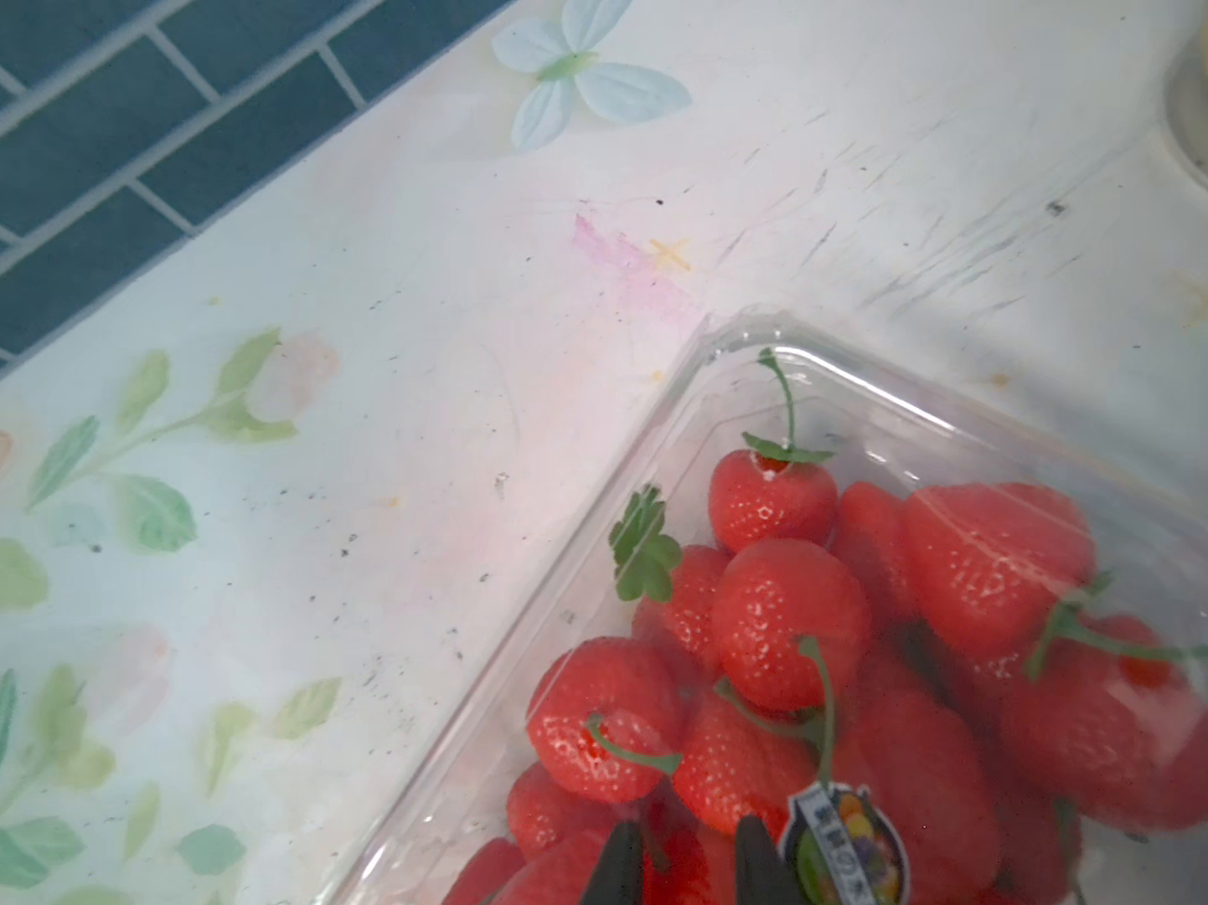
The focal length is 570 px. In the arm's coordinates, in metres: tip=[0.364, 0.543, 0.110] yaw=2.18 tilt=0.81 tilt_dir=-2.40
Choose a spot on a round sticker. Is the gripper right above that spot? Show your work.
Round sticker: pixel (848, 870)
Going straight down, the gripper lands at: (701, 810)
Gap right in the image ≈ 0.028 m
Gap up in the image ≈ -0.004 m
Image right, in the arm's axes = (cos(yaw), sin(yaw)) = (cos(2.18), sin(2.18)) = (-0.572, 0.820)
Image up, in the arm's axes = (-sin(yaw), cos(yaw)) = (-0.820, -0.572)
Move = gap right × image right + gap up × image up = 0.028 × (-0.572, 0.820) + (-0.004) × (-0.820, -0.572) = (-0.013, 0.025) m
New position = tip + move = (0.364, 0.543) + (-0.013, 0.025) = (0.351, 0.568) m
Distance to move = √((-0.013)² + 0.025²) = 0.028 m
Lined up (within 0.02 m)? 0.028 ≥ 0.02, so no
